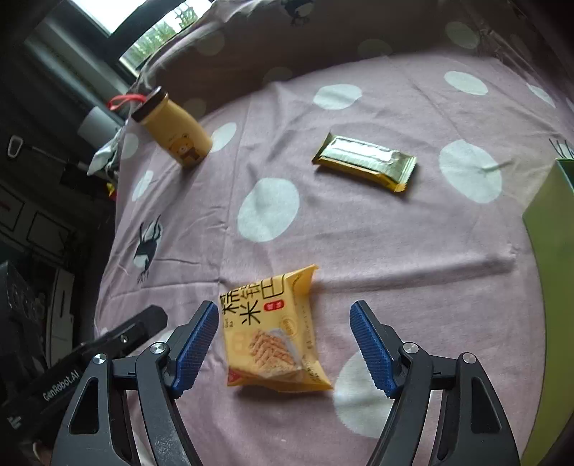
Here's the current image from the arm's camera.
[INFO] true distance the pink dotted cloth at (377, 244) to the orange snack packet at (272, 329): 9 cm
[INFO] the gold-wrapped bar at (365, 161) observed depth: 17 cm
[INFO] the pink dotted cloth at (377, 244) distance from viewpoint: 15 cm
[INFO] measured distance the point at (423, 224) to the gold-wrapped bar at (365, 161): 7 cm
